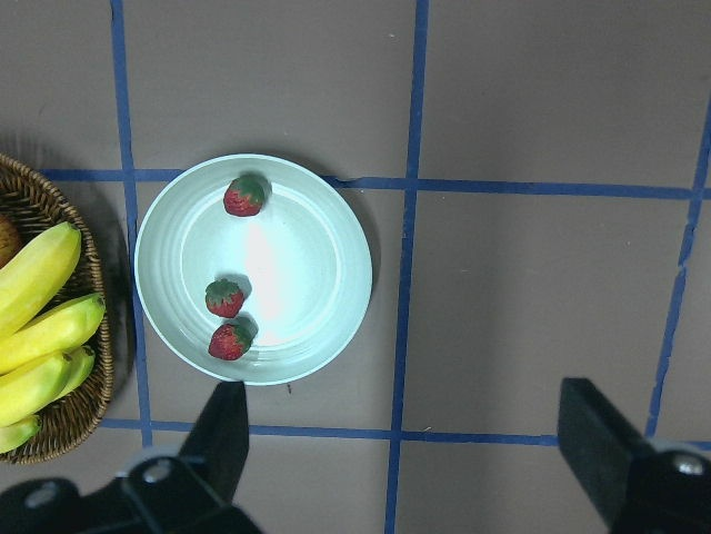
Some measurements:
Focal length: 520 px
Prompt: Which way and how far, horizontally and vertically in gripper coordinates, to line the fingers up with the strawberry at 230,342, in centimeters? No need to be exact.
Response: Move the gripper 13cm left and 8cm down.

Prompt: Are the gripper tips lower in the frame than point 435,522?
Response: No.

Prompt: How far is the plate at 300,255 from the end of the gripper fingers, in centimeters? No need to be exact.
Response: Something like 30cm.

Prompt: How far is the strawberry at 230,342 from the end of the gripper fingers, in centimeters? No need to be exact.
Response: Something like 31cm.

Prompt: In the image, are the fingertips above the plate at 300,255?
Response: No.

